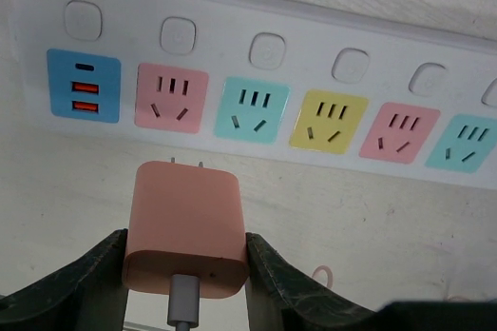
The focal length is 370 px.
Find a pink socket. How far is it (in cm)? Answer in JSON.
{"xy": [170, 99], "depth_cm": 18.6}
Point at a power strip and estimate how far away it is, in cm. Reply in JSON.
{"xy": [304, 38], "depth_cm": 17.0}
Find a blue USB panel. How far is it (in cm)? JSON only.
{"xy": [83, 86], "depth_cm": 18.1}
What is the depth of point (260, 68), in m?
0.177
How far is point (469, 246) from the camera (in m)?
0.305
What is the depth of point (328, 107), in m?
0.192
